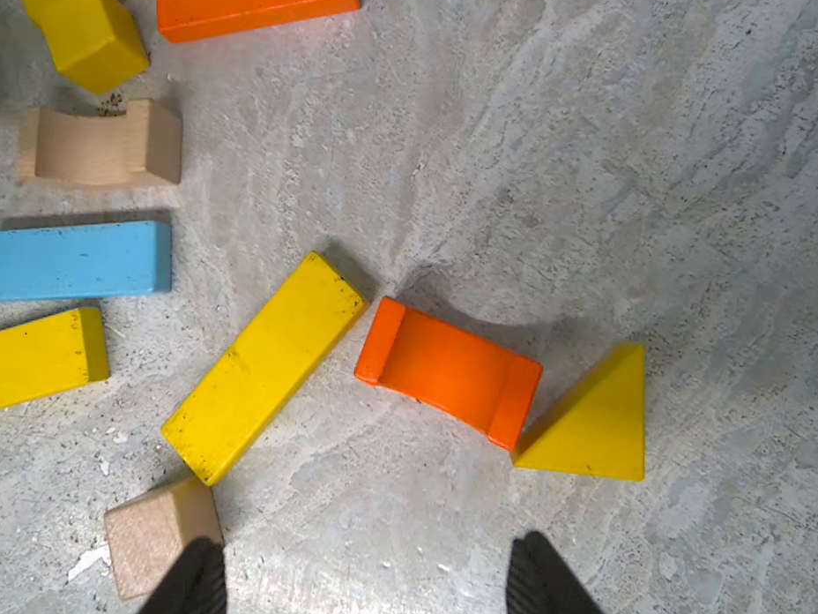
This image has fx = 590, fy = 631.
Relative to the long yellow block at (311,312), where is the orange block at (428,360) along the camera's left/right, up/down and forward/back axes?
1.8 in to the right, 0.6 in down and 0.4 in back
Is the long yellow block at (311,312) too wide to be grasped by fingers that can open only to 0.5 in?
yes
